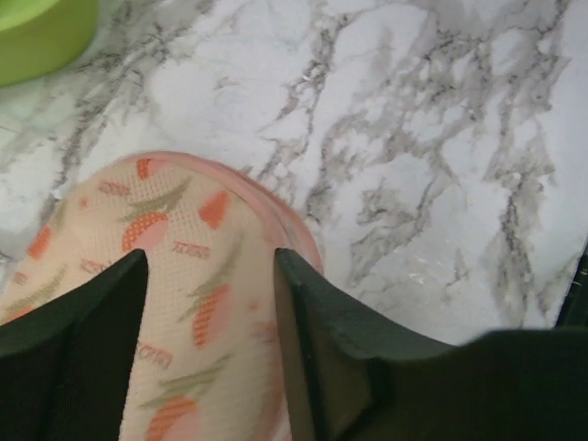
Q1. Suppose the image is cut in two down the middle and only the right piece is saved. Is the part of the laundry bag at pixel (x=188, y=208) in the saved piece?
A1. no

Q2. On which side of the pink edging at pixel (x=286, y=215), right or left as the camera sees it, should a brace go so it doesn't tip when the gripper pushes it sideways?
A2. right

